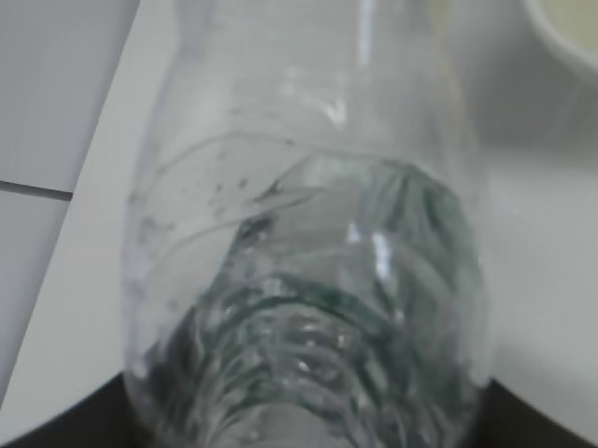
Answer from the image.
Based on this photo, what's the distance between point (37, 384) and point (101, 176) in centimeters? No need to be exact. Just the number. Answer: 18
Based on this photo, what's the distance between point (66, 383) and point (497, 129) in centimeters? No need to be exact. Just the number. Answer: 36
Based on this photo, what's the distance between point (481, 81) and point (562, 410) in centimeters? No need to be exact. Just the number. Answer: 14
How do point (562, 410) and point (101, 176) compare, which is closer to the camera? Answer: point (562, 410)
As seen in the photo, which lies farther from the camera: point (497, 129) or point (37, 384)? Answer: point (37, 384)
